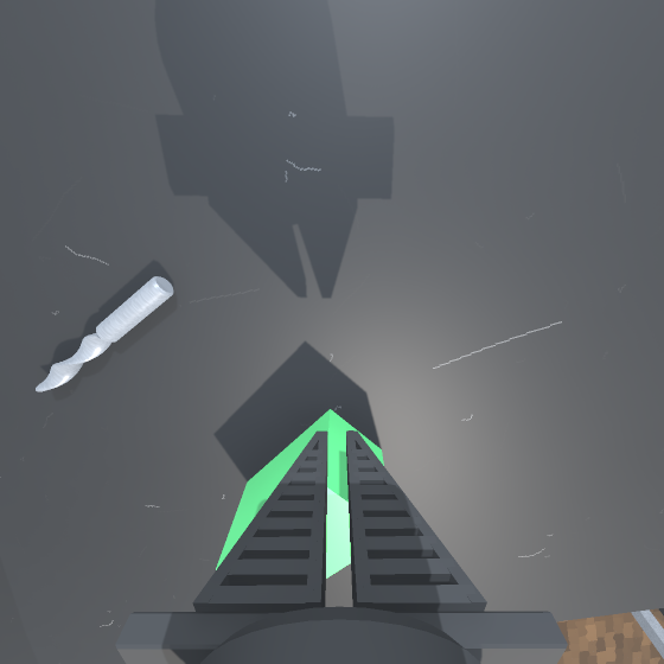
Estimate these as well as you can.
1. Which sits in front relative to the camera, pixel <601, 500> or pixel <159, 192>?
(A) pixel <601, 500>
(B) pixel <159, 192>
B
2. Please tell me whether pixel <416, 481> or pixel <489, 280> is farther from the camera.
(A) pixel <416, 481>
(B) pixel <489, 280>
A
3. Need depth of pixel <522, 224> from the camera.
(A) 10.2 cm
(B) 14.9 cm
B
